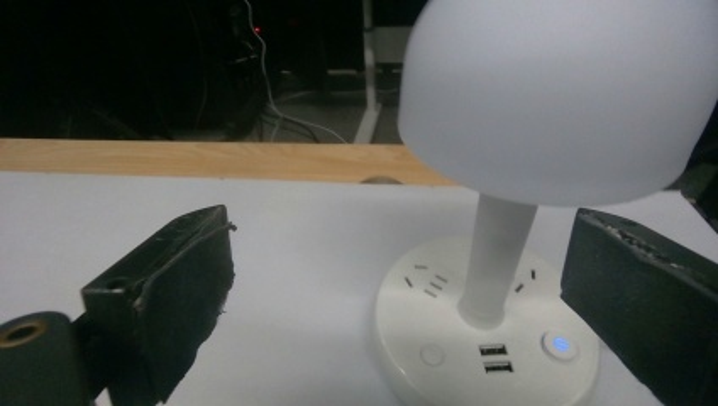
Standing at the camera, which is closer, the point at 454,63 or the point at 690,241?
the point at 454,63

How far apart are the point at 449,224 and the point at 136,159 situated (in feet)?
1.213

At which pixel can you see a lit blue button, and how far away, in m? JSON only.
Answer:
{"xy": [557, 344], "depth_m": 0.184}

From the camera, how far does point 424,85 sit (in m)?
0.109

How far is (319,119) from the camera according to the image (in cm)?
183.0

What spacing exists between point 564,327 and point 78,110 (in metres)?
1.709

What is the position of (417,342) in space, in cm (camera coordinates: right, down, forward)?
(3.1, 7.3, 19.0)

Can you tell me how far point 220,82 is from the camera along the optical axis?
1589mm

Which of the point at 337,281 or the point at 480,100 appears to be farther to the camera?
the point at 337,281

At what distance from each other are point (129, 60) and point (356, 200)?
149.1 centimetres

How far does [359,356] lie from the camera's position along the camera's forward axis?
216 millimetres

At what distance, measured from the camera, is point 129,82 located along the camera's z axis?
1457 millimetres

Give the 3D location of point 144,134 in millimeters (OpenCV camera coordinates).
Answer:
(-899, -287, 1541)

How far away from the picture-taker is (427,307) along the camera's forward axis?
205 mm

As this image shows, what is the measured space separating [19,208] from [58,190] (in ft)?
0.109

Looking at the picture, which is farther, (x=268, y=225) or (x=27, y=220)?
(x=27, y=220)

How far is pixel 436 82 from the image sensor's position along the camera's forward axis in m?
0.105

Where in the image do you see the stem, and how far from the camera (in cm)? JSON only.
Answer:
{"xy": [497, 254], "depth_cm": 16.0}

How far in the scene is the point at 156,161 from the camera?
16.92 inches
